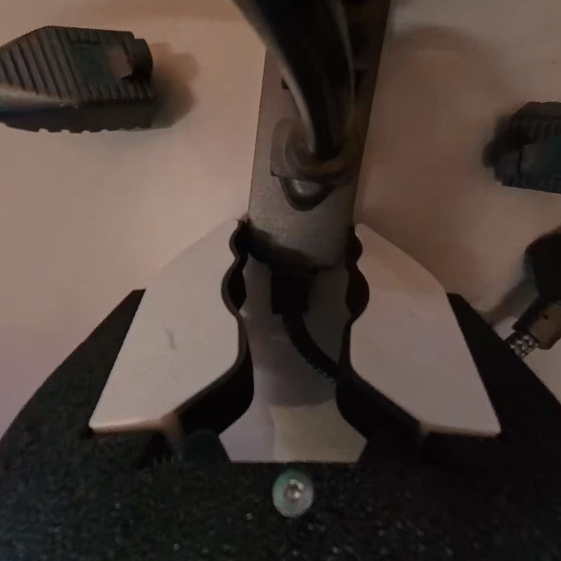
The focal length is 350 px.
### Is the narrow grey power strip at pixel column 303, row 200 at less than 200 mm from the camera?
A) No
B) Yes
B

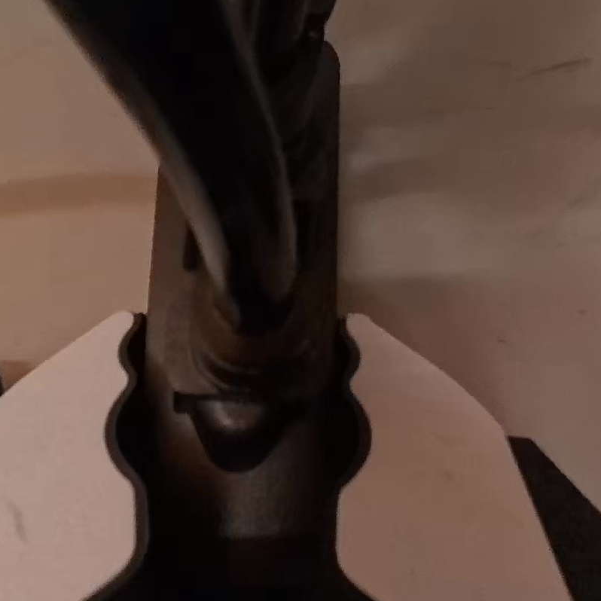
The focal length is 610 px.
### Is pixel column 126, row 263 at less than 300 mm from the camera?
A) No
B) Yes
B

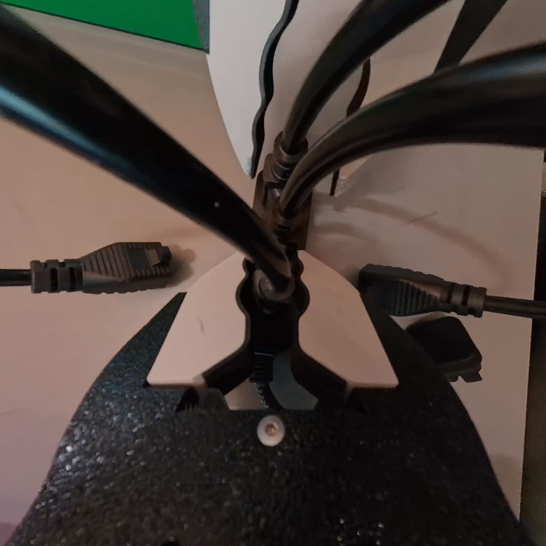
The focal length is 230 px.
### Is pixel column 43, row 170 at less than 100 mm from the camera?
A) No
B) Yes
A

